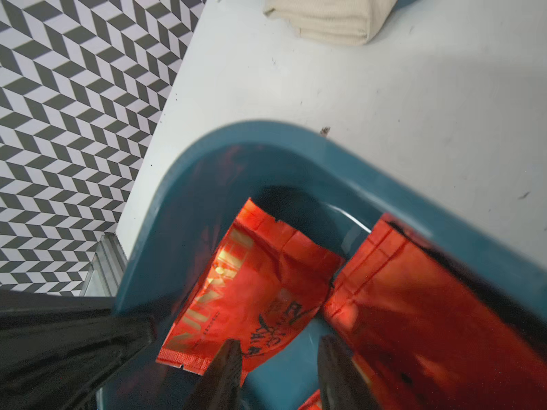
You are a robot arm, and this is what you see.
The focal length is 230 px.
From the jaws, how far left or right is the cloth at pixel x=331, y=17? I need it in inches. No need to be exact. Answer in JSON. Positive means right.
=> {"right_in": 2}
